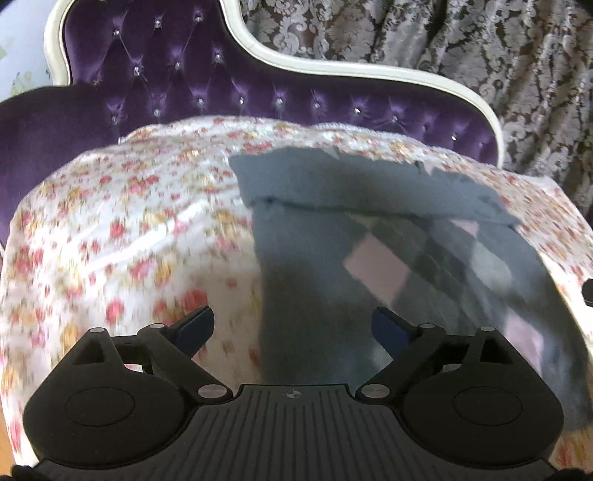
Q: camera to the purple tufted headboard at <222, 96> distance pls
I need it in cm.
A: 57.8 cm
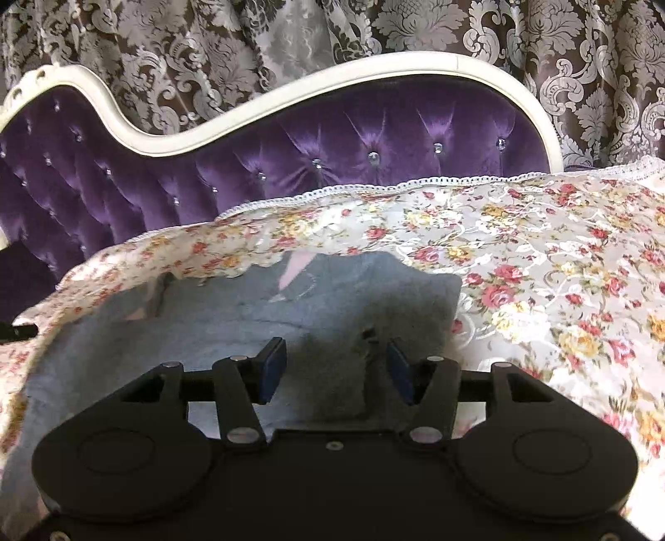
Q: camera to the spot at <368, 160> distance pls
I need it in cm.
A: 43.2 cm
